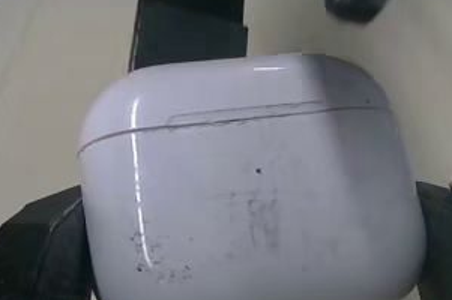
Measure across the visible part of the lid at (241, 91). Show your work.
Physical size ≈ 4.4 cm
Edge pixels: (88, 112), (366, 74)
Size in pixels = √((366 − 88)² + (112 − 74)²) = 281 px
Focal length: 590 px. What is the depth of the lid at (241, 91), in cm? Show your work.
Distance = focal length × physical size / size in pixels = 590 × 4.4 / 281 = 9.2 cm
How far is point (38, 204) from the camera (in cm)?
8.8
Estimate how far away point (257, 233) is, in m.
0.082
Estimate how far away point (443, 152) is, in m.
0.195
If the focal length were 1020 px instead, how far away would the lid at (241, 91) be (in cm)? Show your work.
Distance = focal length × physical size / size in pixels = 1020 × 4.4 / 281 = 16.0 cm
